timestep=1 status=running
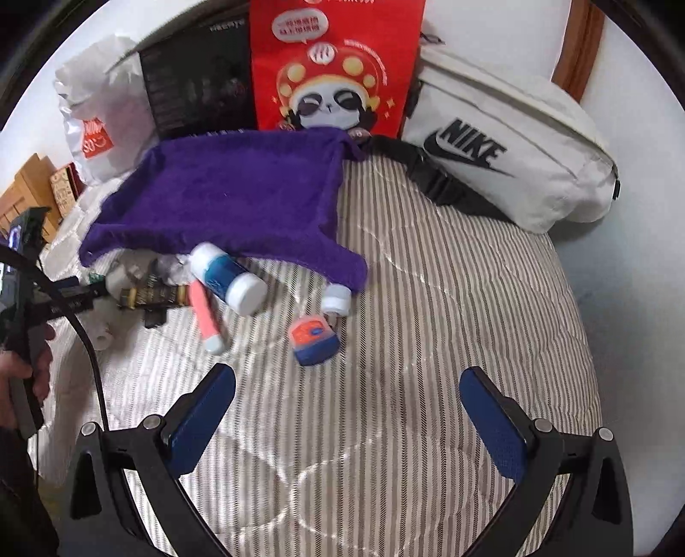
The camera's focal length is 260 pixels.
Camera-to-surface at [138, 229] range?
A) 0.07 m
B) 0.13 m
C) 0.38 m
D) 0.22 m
D
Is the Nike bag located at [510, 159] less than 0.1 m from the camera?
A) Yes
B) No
B
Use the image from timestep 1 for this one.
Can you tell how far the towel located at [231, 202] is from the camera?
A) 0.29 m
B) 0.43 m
A
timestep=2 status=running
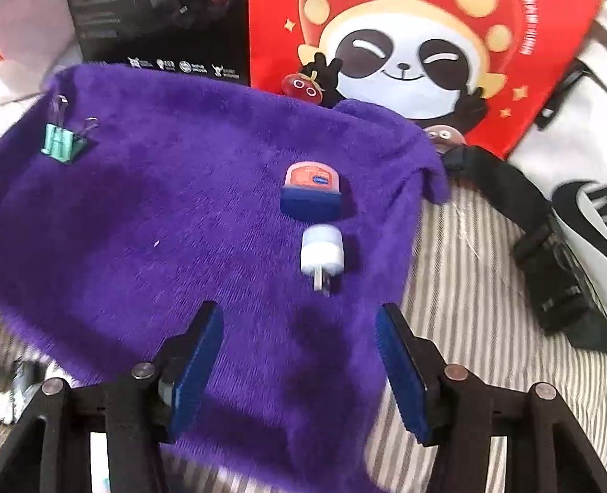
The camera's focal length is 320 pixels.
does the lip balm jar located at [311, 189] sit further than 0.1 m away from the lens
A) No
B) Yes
B
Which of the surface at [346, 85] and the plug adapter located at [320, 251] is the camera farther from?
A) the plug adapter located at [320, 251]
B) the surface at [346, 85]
B
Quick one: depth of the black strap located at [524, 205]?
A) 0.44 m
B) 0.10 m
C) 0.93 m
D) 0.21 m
D
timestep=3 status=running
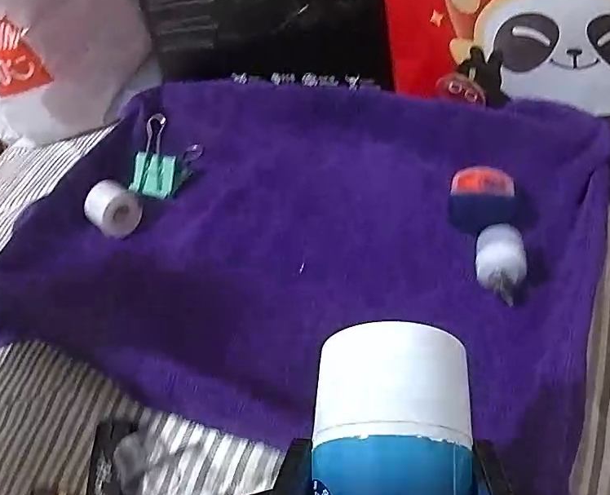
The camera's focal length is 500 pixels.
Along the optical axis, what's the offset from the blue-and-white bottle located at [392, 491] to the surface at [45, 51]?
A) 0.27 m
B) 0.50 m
A
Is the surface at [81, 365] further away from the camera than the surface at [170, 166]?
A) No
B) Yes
A
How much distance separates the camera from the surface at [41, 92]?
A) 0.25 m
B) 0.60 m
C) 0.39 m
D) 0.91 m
C
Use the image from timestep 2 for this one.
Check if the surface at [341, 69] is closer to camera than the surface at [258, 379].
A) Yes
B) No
B
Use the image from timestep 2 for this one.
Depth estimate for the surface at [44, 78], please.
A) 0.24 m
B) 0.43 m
A
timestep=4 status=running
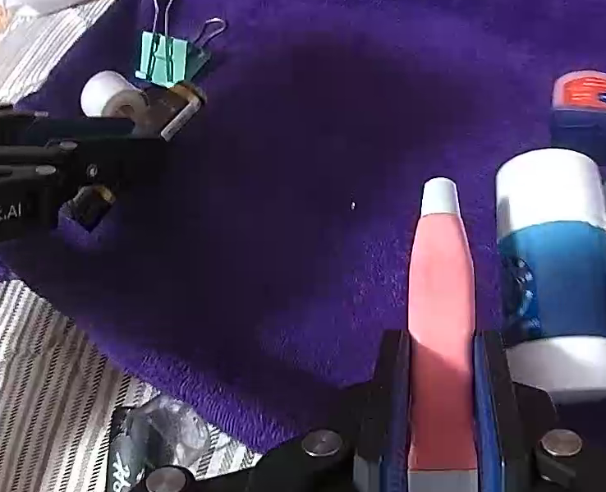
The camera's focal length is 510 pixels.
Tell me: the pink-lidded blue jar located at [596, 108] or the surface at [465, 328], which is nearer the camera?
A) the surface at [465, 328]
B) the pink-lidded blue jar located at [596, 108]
A
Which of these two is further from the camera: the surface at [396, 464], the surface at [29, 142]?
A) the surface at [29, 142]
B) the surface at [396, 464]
A
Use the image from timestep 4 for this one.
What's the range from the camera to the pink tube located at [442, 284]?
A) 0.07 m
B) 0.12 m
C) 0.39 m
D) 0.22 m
B
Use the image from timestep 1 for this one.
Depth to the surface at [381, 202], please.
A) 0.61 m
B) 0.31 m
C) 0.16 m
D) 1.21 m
B
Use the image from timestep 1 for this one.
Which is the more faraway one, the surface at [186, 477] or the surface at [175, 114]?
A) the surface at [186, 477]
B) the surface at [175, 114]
B
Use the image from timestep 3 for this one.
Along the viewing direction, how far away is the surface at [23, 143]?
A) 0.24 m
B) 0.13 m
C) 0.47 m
C
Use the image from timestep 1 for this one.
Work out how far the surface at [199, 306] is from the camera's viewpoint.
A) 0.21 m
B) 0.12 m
A
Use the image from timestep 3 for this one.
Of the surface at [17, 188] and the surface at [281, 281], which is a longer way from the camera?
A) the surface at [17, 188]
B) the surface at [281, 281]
A
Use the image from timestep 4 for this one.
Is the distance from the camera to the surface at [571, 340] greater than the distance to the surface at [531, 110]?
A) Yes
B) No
B
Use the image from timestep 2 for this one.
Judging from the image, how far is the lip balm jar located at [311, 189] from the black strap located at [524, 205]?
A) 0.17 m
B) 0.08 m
A
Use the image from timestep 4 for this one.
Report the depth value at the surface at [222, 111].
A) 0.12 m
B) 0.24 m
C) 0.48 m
B
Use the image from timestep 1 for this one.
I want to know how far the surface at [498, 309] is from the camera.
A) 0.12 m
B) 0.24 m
B
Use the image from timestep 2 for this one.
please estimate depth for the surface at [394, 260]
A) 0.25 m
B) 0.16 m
B
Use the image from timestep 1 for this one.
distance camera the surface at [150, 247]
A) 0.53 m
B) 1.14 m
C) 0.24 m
C
